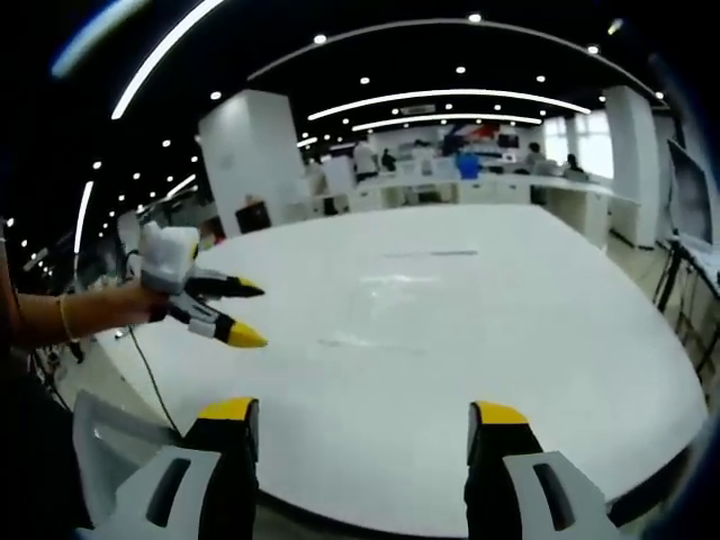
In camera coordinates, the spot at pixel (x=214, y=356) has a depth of 0.381 m.
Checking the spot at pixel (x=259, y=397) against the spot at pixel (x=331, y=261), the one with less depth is the spot at pixel (x=259, y=397).
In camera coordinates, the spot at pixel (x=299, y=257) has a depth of 0.772 m.
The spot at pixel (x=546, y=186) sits 1.757 m from the camera.
